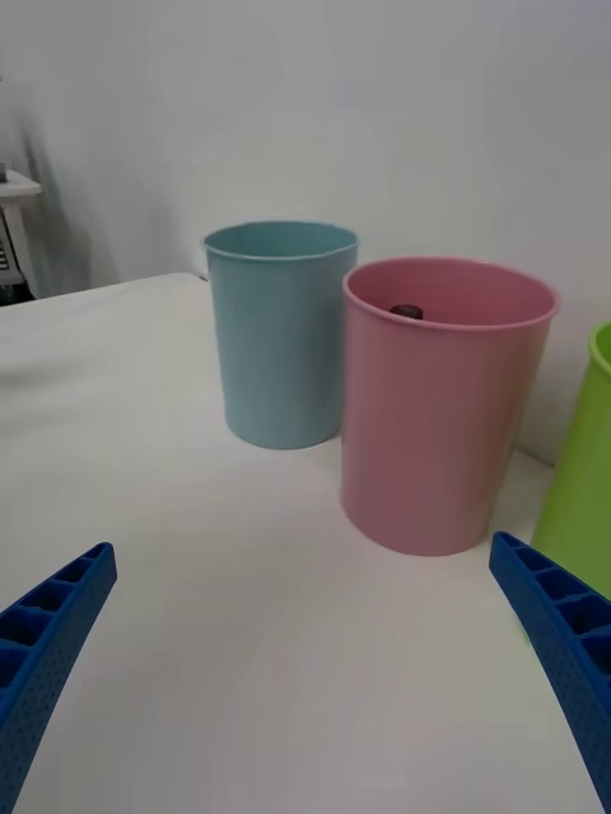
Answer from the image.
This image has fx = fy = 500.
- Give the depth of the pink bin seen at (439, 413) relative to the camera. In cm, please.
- 36.0 centimetres.
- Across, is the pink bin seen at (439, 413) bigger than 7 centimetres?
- Yes.
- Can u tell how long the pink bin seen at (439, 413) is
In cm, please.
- 26.5 centimetres.
